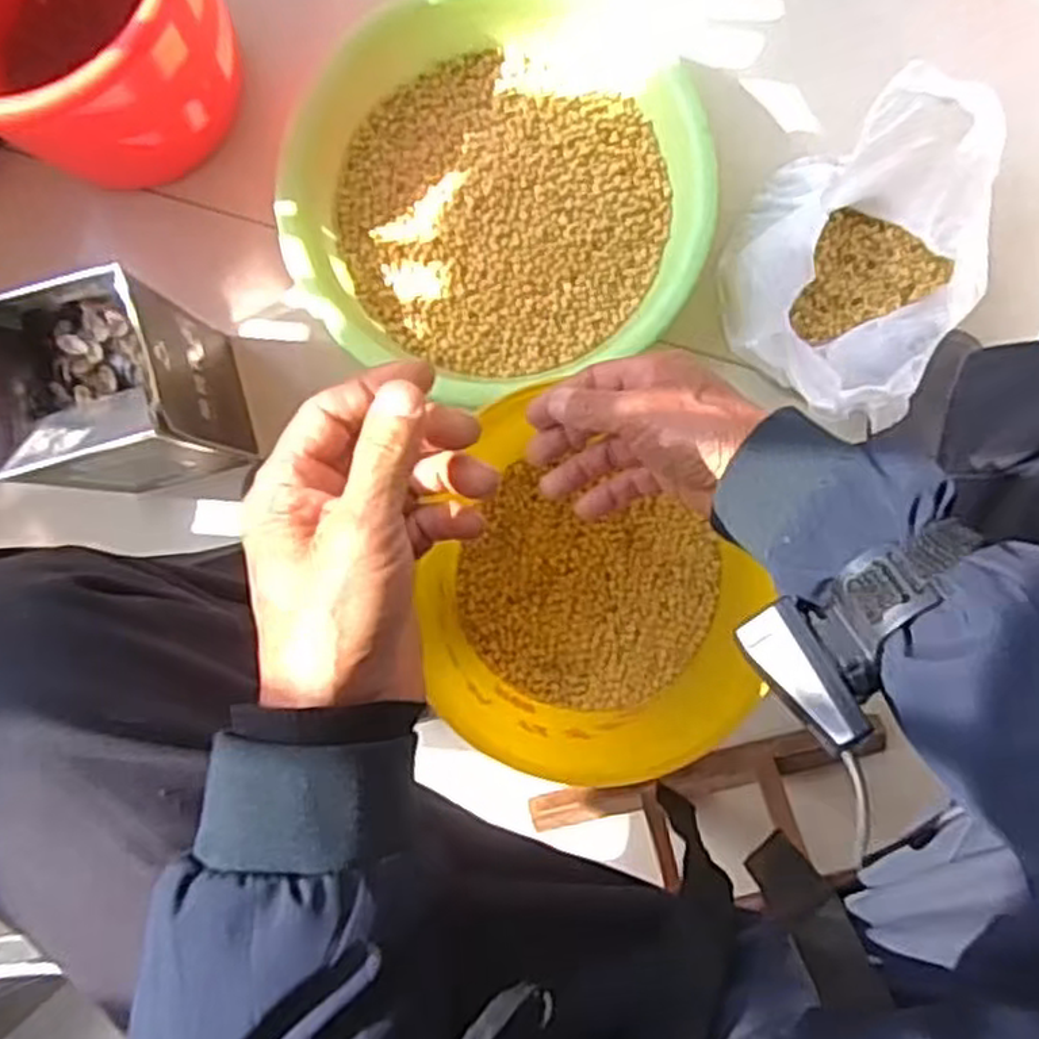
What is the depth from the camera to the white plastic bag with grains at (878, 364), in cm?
72.4
